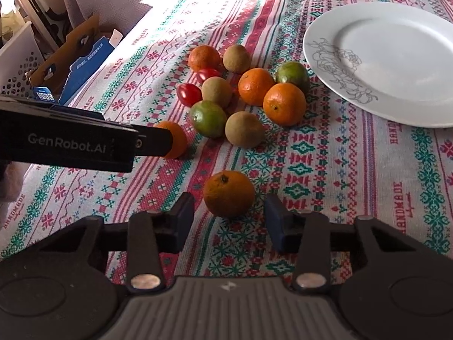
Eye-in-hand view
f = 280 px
Question: Which has the larger depth value, the white basket at (8, 60) or the lone orange at (228, 193)?
Answer: It's the white basket.

Question: Planning a pinch grasp: is the lone orange at (228, 193) narrower than the 2cm finger gap? Write 1 for yes and 0 for no.
Answer: 0

